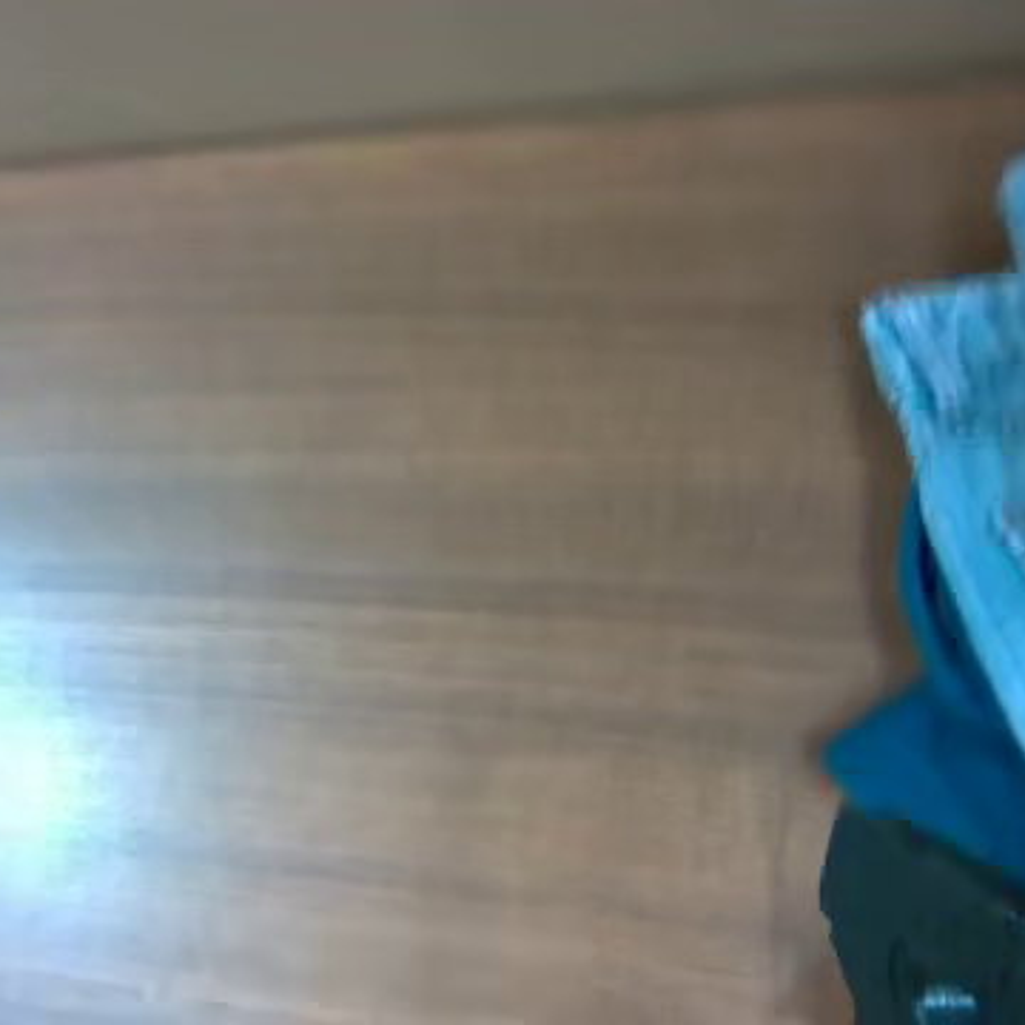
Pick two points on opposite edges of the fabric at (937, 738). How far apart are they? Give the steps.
True size ≈ 5.3 cm
Opposite edges: (841, 784), (1001, 709)
Apparent size = √((1001 − 841)² + (784 − 709)²) = 177 px
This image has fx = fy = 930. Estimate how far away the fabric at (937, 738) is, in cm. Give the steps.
Depth = focal length × true size / apparent size = 930 × 5.3 / 177 = 27.8 cm
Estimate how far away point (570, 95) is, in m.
0.416
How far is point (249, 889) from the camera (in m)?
0.331
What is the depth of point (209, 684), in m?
0.363
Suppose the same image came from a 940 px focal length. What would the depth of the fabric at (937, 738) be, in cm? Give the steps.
Depth = focal length × true size / apparent size = 940 × 5.3 / 177 = 28.1 cm
